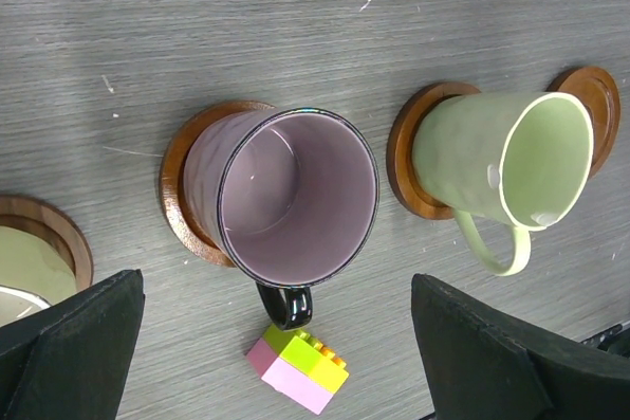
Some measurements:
Could you work out how far sideways the hand needs to shift to line up with the coaster at pixel column 419, row 201?

Right 11.0 cm.

How far away from the fingertips is the pink cup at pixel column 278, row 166?

Approximately 16.4 cm.

Determine the axial distance between the fingertips and the coaster at pixel column 419, row 201.

Approximately 16.5 cm.

